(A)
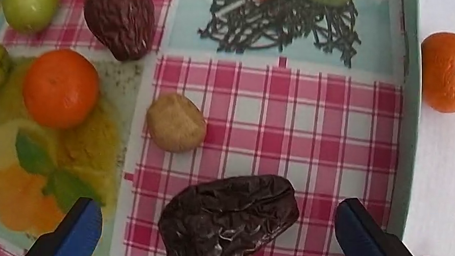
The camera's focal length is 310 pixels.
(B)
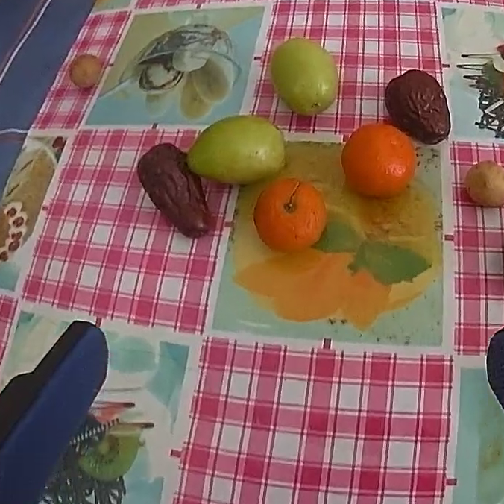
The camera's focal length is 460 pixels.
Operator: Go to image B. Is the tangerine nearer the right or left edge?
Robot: right
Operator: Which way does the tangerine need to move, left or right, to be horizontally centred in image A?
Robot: right
